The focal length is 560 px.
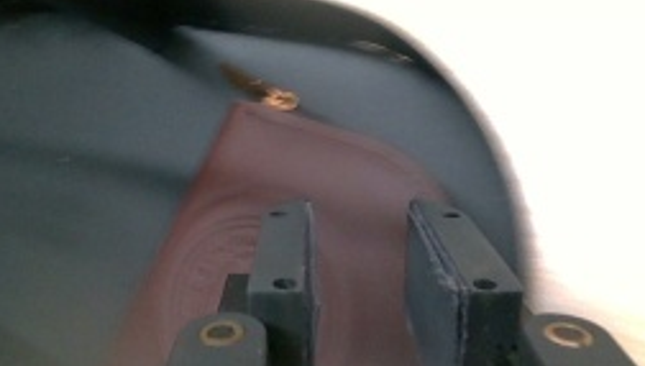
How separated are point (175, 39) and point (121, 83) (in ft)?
0.09

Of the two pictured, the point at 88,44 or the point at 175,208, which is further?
the point at 88,44

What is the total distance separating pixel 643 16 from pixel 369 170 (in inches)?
3.02

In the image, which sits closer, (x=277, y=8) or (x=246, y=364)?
(x=246, y=364)

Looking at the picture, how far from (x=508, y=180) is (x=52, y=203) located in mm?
166

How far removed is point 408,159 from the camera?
15.3 centimetres

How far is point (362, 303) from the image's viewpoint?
0.15 metres

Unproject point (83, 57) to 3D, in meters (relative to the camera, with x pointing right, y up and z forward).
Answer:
(-0.093, 0.049, 0.217)

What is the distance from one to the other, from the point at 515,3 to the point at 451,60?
0.02 m

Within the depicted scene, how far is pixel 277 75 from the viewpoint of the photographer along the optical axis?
0.18 metres

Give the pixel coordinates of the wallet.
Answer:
(244, 200)

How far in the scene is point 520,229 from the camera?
140 millimetres

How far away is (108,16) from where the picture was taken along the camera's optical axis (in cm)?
18.0

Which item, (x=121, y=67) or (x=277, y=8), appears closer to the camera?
(x=277, y=8)

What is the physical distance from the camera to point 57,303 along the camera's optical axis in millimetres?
202

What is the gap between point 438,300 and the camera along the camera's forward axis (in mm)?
84

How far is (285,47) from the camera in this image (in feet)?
0.58

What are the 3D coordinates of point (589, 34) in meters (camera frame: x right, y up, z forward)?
(0.067, 0.037, 0.142)
